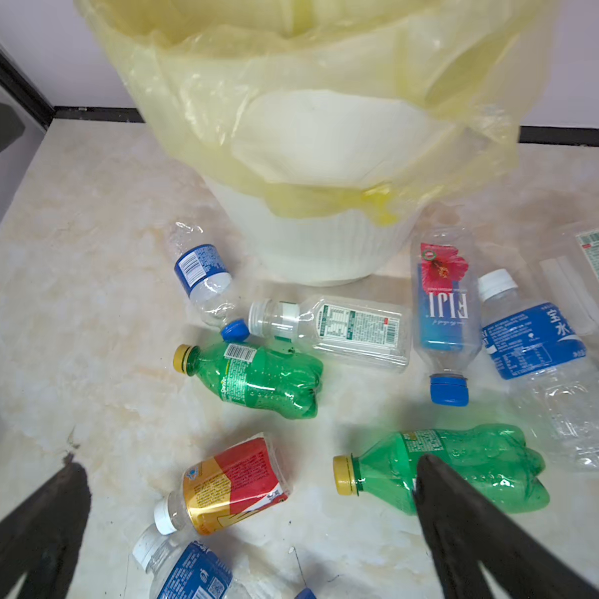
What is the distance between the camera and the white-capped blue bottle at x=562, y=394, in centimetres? approx. 27.0 centimetres
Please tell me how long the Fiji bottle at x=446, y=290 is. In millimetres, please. approx. 162 millimetres
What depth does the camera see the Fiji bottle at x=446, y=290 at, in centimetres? approx. 31.9 centimetres
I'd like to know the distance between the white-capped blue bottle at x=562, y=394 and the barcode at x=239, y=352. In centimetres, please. approx. 27.3 centimetres
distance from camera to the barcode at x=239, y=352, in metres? approx. 0.343 metres
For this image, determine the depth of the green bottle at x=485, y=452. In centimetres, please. approx. 27.3 centimetres
